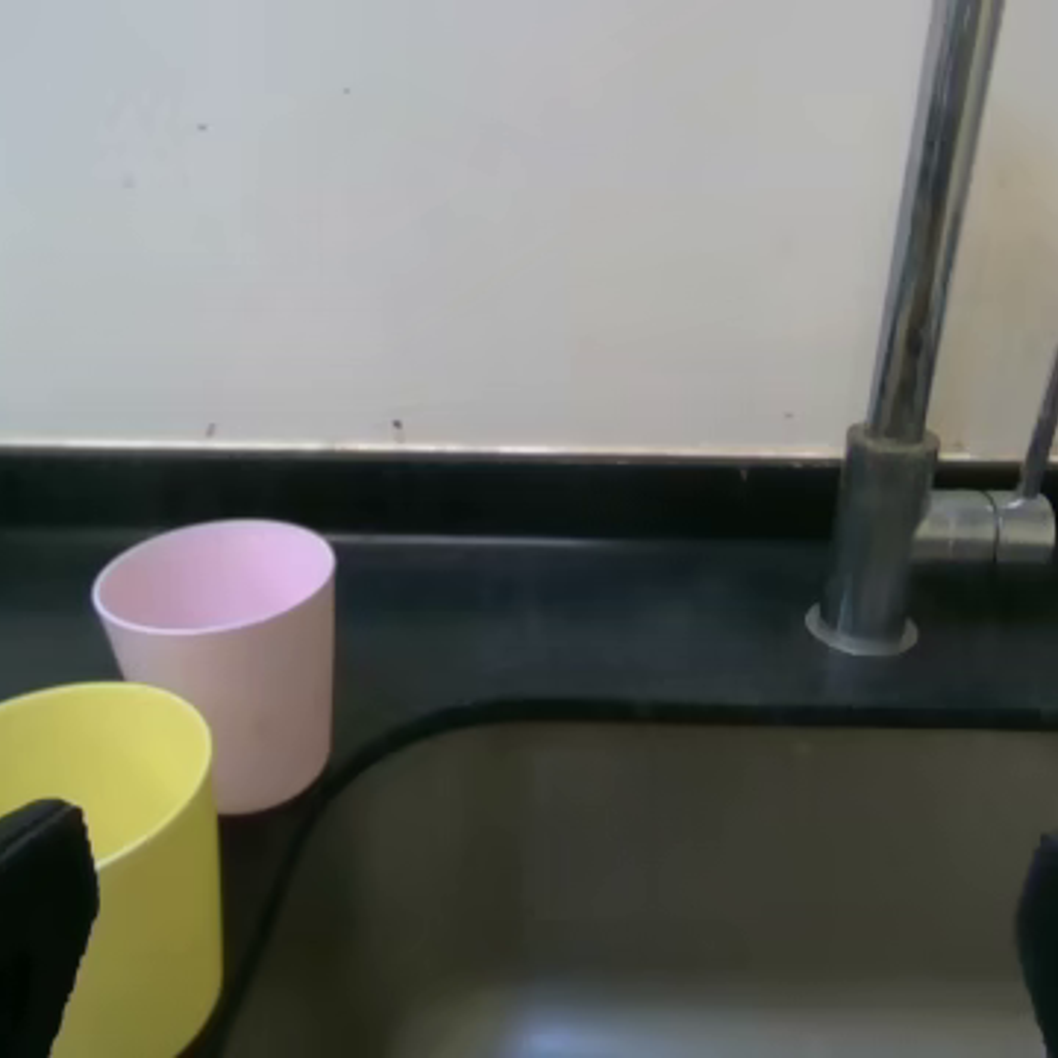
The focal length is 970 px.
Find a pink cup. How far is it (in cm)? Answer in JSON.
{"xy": [213, 601], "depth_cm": 35.3}
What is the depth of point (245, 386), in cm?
51.5
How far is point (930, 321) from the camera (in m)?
0.38
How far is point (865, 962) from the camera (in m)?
0.41
